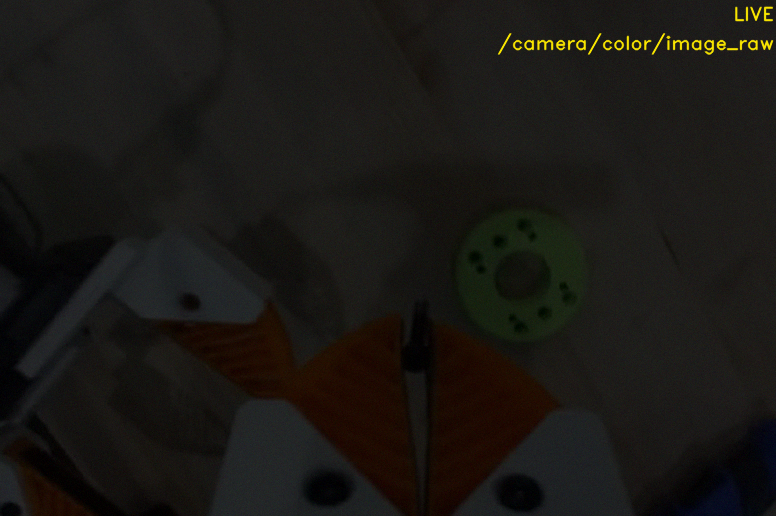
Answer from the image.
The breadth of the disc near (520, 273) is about 8.8 centimeters.
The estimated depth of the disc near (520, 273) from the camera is 45.7 centimeters.
